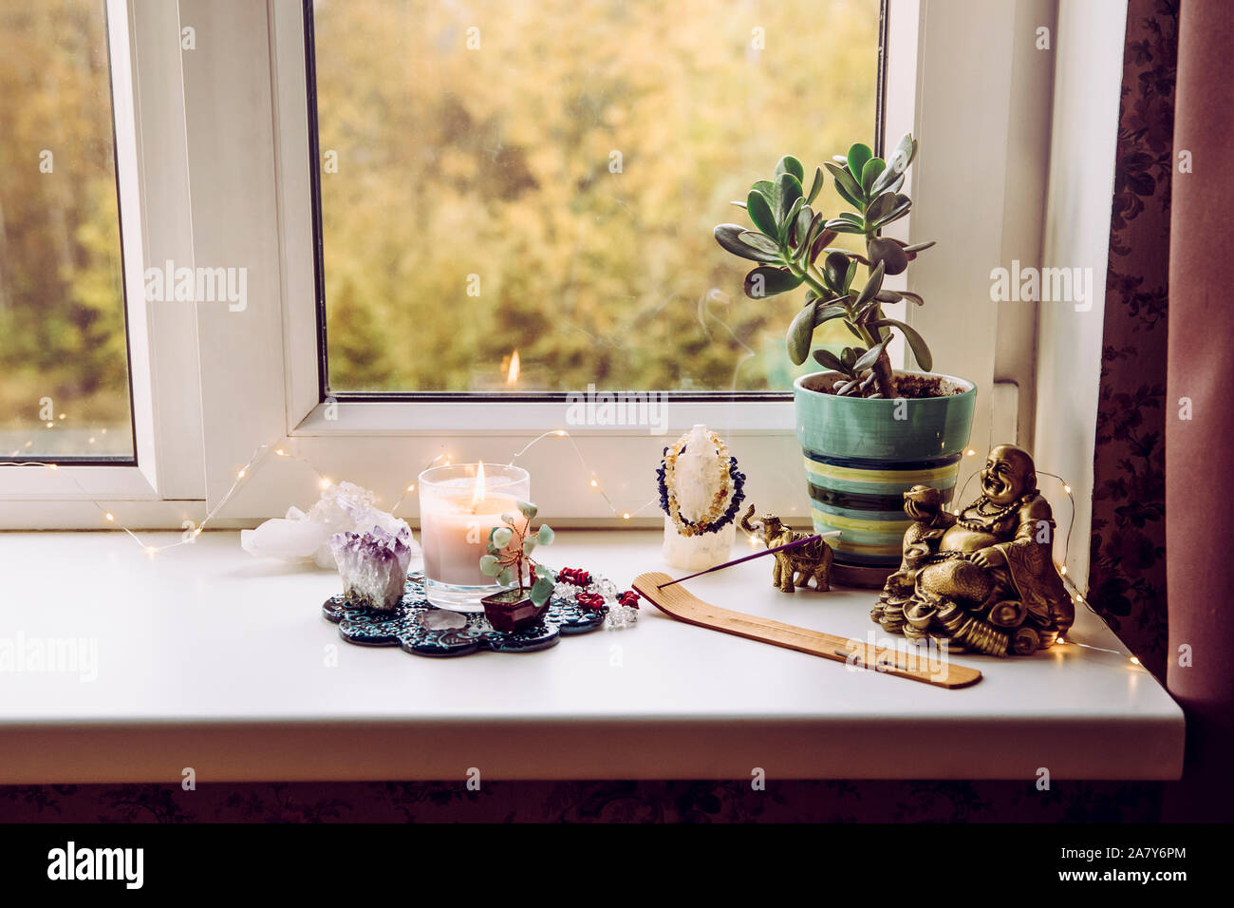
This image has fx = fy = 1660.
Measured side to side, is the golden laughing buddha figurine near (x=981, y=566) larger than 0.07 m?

Yes

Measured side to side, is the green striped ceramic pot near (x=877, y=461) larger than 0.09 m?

Yes

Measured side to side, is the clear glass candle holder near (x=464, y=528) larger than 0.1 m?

No

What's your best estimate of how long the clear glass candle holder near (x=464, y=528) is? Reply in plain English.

I make the clear glass candle holder near (x=464, y=528) about 0.094 m.

